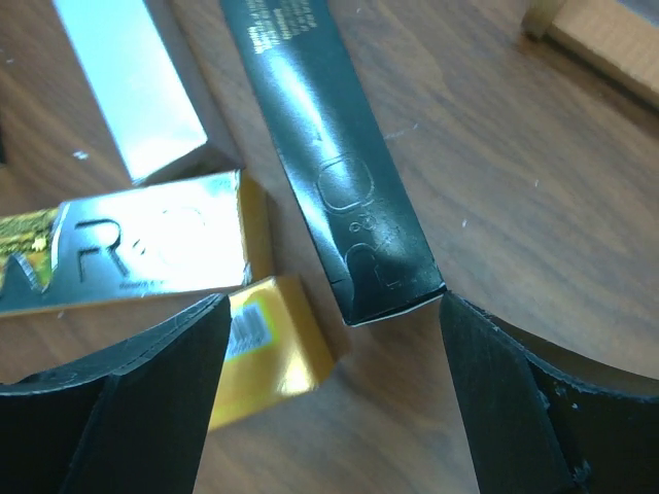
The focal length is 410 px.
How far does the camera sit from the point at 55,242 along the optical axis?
6.95 inches

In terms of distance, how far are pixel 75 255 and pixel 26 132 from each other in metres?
0.107

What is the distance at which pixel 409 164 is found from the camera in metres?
0.195

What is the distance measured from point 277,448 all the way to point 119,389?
14.4 cm

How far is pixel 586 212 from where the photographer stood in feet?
0.597

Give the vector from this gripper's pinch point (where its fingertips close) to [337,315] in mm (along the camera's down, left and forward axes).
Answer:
(12, -1, 48)

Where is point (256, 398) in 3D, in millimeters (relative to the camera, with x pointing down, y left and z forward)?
(58, 32, 161)

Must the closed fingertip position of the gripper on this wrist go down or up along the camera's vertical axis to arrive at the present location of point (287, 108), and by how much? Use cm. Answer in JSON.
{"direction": "up", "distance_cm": 7.4}

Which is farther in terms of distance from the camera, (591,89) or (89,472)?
(591,89)

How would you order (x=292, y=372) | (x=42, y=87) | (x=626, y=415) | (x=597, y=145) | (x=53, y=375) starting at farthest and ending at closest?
(x=42, y=87) > (x=597, y=145) > (x=292, y=372) > (x=53, y=375) > (x=626, y=415)

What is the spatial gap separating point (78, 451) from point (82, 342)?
0.182 metres

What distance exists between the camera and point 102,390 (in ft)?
0.230

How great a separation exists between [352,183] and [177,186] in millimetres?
75

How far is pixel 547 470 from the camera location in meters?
0.075

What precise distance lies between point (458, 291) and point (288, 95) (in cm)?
11.4

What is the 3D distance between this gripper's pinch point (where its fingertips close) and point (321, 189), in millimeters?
42

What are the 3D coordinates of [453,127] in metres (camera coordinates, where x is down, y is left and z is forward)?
(-0.060, -0.055, 0.192)

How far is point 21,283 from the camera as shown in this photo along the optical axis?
0.583 feet

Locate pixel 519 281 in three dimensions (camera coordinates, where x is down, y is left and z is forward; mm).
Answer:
(13, -84, 186)

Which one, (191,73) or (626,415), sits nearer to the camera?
(626,415)

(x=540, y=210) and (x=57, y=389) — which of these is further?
(x=540, y=210)

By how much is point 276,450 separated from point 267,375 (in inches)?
2.49

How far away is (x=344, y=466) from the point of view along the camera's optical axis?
19.5cm

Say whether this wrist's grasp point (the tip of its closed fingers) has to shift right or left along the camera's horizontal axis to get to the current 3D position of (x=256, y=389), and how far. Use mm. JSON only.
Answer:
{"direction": "left", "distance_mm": 31}

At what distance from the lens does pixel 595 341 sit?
18.0 cm

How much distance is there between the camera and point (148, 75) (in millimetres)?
169

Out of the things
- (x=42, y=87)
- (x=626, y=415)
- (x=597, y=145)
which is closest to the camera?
(x=626, y=415)
